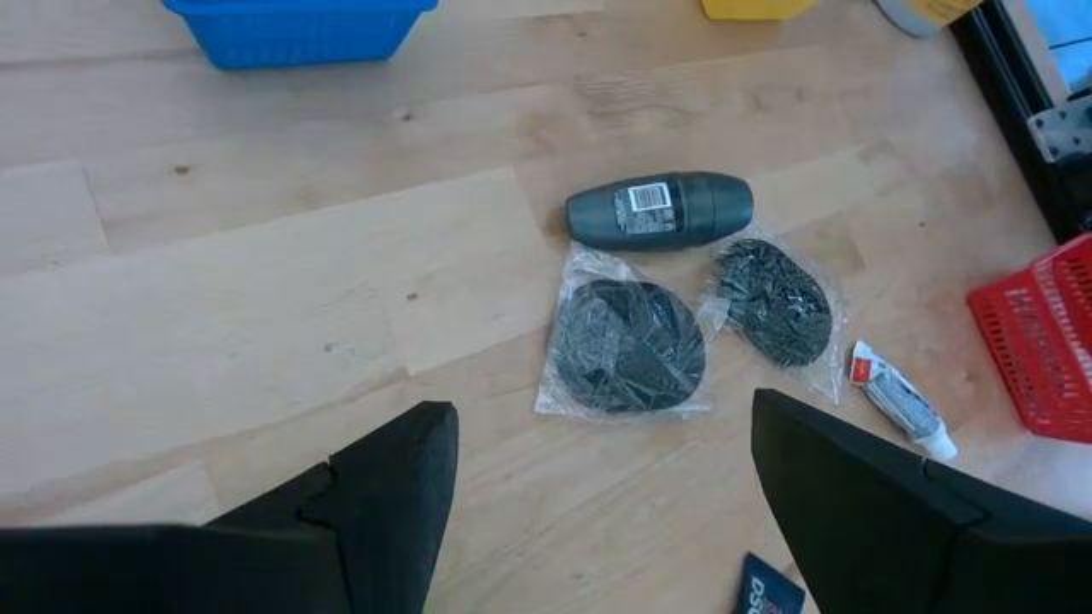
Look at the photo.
Operator: With 12 o'clock as straight ahead, which is closer to the direction of the white toothpaste tube for a viewer in front of the camera looking back at it: 3 o'clock or 9 o'clock? Return JSON.
Robot: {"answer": "9 o'clock"}
Operator: Because of the white toothpaste tube, which side of the frame is the safe lane, right or left? Return JSON.
Robot: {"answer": "left"}
